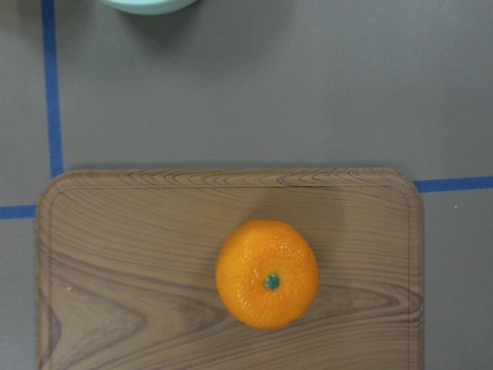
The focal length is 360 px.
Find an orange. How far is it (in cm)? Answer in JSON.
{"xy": [267, 273], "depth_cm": 22.6}
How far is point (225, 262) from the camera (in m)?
0.233
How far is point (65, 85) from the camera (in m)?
0.285
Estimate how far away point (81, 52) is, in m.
0.286
